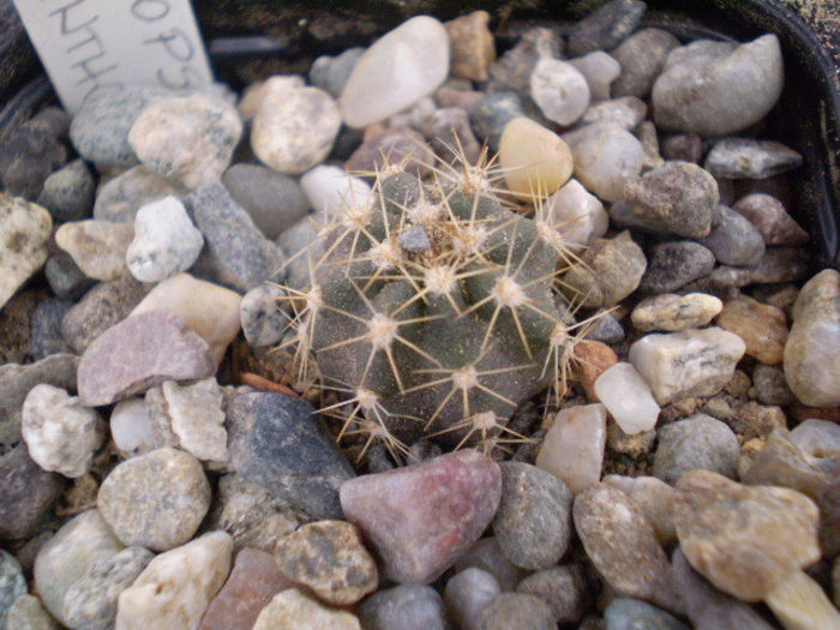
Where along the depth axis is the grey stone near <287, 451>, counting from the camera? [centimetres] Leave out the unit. 7.8
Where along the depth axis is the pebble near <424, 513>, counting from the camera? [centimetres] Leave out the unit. 6.9
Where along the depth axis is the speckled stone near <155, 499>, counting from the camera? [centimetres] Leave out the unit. 7.6
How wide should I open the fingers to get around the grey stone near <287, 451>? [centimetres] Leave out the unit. 0.8
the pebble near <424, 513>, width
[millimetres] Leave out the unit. 12
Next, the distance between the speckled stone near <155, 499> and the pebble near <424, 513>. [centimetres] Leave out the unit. 2.5
